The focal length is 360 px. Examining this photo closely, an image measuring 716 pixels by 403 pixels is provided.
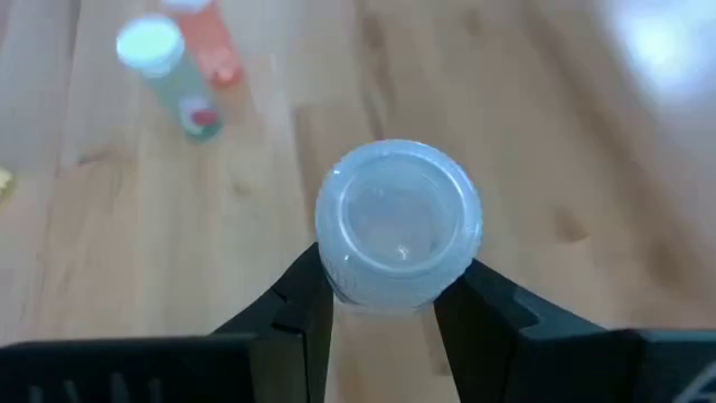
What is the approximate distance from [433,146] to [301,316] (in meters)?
0.153

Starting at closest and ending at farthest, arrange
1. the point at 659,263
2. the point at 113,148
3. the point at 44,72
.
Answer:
1. the point at 659,263
2. the point at 113,148
3. the point at 44,72

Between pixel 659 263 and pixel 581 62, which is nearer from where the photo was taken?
pixel 659 263

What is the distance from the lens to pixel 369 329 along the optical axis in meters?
0.163

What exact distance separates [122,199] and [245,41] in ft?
0.400

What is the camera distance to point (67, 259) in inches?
7.01

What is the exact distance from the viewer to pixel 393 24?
238 millimetres

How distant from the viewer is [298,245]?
17.9 centimetres

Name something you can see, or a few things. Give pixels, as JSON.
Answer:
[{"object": "white-capped medicine bottle", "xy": [397, 218]}]

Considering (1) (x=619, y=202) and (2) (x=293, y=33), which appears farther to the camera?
(2) (x=293, y=33)

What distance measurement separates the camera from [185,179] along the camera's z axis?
195 mm

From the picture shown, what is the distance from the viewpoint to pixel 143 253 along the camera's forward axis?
17.9 cm

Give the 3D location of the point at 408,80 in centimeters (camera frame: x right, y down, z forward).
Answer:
(3.2, -7.1, 21.9)

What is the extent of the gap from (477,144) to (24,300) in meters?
0.239

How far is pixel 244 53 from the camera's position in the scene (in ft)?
0.755

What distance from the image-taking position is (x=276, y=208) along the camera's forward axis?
7.38 inches

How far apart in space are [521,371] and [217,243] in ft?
0.509

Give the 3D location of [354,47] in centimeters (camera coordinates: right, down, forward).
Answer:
(-0.1, -9.6, 23.0)
